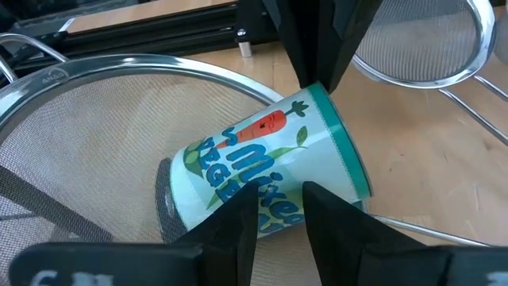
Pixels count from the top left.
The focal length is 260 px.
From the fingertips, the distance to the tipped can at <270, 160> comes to 1.4 cm.
